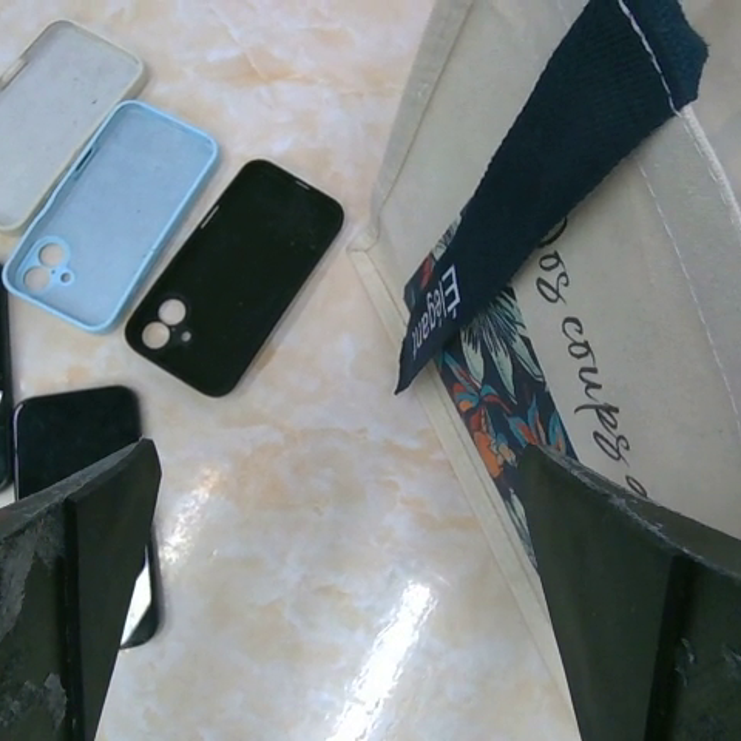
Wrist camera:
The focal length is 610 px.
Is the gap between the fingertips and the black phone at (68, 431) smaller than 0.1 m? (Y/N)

N

